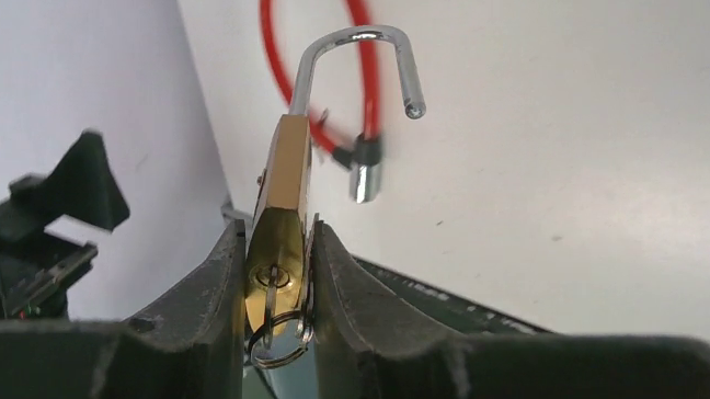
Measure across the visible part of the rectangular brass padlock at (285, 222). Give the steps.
Actual span ~ 1.3 cm
Edge pixels: (255, 221), (305, 224)
Span in pixels = sqrt((305 - 255)**2 + (224 - 221)**2) = 50 px
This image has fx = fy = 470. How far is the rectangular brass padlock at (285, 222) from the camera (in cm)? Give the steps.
Distance = focal length * actual span / span in pixels = 470 * 1.3 / 50 = 12.2 cm
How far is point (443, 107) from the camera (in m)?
0.335
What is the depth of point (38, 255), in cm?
32.8
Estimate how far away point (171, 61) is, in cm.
80.9
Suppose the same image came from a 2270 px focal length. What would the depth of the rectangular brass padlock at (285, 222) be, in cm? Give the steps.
Distance = focal length * actual span / span in pixels = 2270 * 1.3 / 50 = 59.0 cm
